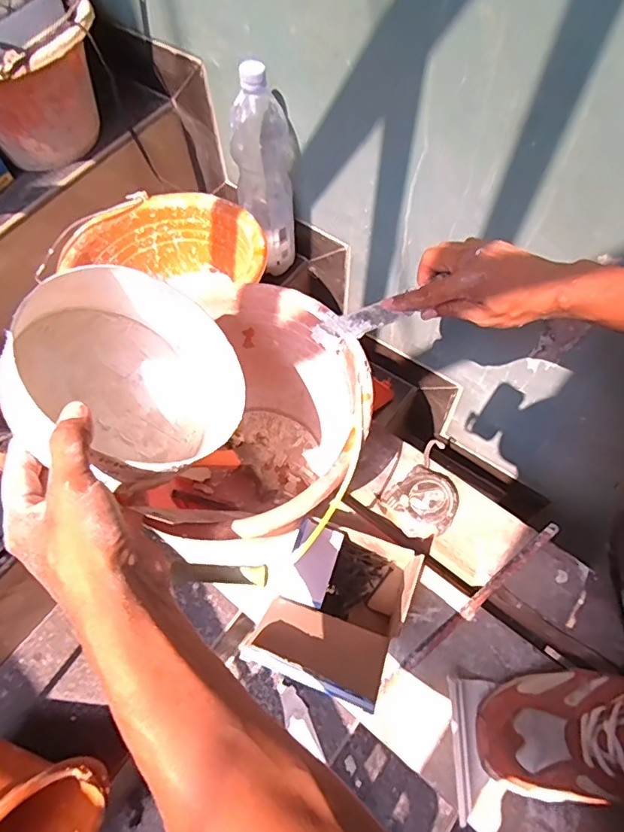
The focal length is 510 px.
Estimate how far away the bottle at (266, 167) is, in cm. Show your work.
Edges: (248, 59), (283, 273)
Real size ≈ 33.0 cm
Size in pixels = sqrt((283 - 248)^2 + (273 - 59)^2) = 217 px
Depth = focal length * real size / size in pixels = 510 * 33.0 / 217 = 77.6 cm
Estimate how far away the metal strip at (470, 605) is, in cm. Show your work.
Edges: (383, 693), (557, 525)
Real size ≈ 27.8 cm
Size in pixels = sqrt((557 - 383)^2 + (693 - 525)^2) = 242 px
Depth = focal length * real size / size in pixels = 510 * 27.8 / 242 = 58.6 cm
